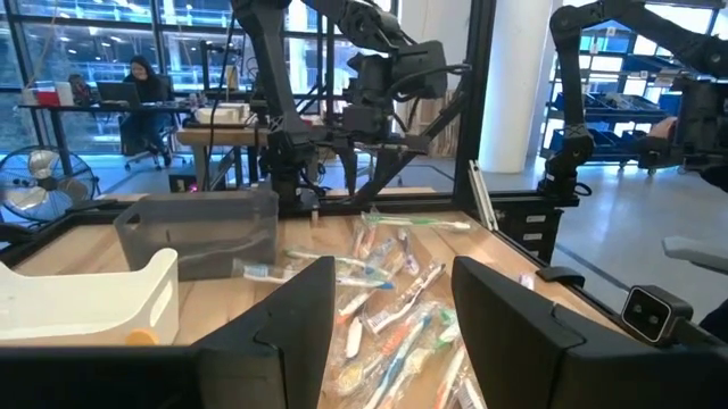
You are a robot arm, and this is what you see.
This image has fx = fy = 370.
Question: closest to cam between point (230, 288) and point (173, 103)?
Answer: Point (230, 288).

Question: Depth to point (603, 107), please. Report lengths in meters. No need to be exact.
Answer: 4.4 m.

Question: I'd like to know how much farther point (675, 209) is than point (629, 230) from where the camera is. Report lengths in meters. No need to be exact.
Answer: 0.5 m.

